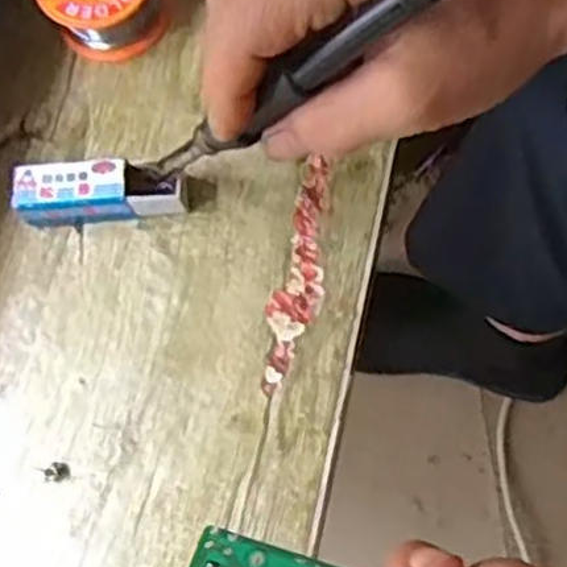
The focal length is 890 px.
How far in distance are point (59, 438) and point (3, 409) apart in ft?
0.096

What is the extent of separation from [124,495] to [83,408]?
0.042 m

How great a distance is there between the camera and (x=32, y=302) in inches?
16.13

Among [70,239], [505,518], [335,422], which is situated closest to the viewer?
[335,422]

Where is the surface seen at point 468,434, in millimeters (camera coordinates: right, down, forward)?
(175, 143, 823)

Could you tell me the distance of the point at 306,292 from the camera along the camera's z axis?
389mm

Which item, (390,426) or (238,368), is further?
(390,426)

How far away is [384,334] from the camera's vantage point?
809 millimetres

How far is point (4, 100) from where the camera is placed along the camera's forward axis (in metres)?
0.443

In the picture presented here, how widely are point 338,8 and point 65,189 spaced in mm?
171

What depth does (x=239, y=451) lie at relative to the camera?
0.373m

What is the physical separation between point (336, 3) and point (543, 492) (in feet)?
2.074

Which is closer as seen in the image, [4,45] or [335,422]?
[335,422]

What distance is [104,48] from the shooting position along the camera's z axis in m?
0.442

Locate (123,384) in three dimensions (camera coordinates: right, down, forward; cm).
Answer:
(-6.8, 4.4, 39.0)

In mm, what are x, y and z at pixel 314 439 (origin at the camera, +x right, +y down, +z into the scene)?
(13, 65, 368)

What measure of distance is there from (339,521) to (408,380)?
0.486ft

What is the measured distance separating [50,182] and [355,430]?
1.611 feet

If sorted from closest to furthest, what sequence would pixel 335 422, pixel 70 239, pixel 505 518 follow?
1. pixel 335 422
2. pixel 70 239
3. pixel 505 518

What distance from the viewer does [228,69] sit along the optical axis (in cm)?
29.6

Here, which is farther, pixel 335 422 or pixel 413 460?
pixel 413 460

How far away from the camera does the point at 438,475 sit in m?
0.813

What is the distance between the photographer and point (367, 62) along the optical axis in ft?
0.955
